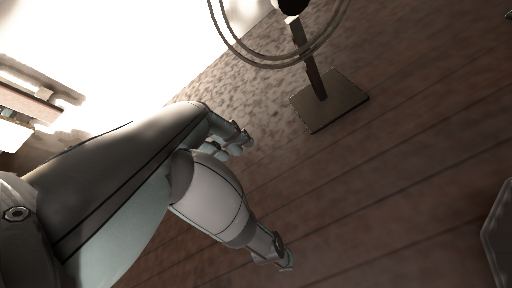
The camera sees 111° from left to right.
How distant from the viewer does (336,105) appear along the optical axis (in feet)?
2.790

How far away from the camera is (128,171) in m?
0.061

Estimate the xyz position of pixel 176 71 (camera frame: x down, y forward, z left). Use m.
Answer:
(-0.750, 1.856, 0.823)

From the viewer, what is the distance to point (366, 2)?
1088 mm

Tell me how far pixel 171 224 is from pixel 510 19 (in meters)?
1.804

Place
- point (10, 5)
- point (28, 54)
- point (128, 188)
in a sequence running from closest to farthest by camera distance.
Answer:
point (128, 188), point (10, 5), point (28, 54)

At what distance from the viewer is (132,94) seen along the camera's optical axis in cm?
189.5

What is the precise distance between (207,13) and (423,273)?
2.062 meters

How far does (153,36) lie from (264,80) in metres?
1.135

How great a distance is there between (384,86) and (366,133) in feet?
0.798

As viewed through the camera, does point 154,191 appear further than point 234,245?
No

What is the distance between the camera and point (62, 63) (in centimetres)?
154.3

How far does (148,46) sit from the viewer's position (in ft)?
5.353

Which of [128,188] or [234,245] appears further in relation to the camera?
[234,245]

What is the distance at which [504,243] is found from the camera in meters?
0.356

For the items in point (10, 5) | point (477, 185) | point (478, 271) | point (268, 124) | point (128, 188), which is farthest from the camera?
point (10, 5)

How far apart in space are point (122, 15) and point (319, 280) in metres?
2.134

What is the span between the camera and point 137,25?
1.504m

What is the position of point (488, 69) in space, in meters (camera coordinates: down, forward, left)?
(-0.260, 0.626, -0.811)

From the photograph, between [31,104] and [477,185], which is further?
[31,104]

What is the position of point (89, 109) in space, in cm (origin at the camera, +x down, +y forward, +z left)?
(-36.2, 188.0, 174.6)

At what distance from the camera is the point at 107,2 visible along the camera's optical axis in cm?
135.8

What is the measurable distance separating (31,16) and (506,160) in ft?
8.708
